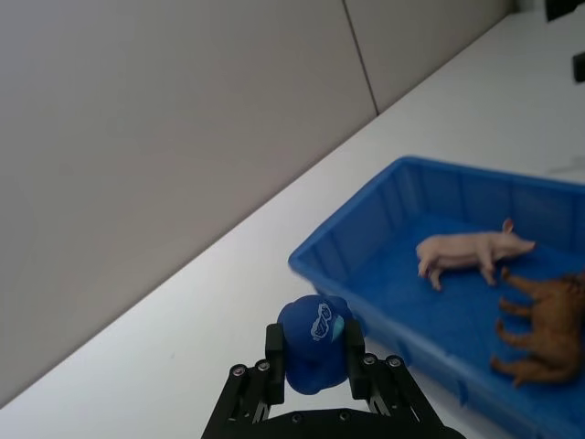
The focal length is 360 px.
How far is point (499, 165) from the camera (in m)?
0.406
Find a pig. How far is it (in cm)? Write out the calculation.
Location: (474, 251)
Edges: (418, 270), (535, 245)
Size in pixels = √((535 − 418)² + (270 − 245)²) = 120 px
Physical size ≈ 9.5 cm
Depth = focal length × physical size ÷ size in pixels = 360 × 9.5 ÷ 120 = 28.5 cm
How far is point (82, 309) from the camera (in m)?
0.461
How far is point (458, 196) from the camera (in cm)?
34.1
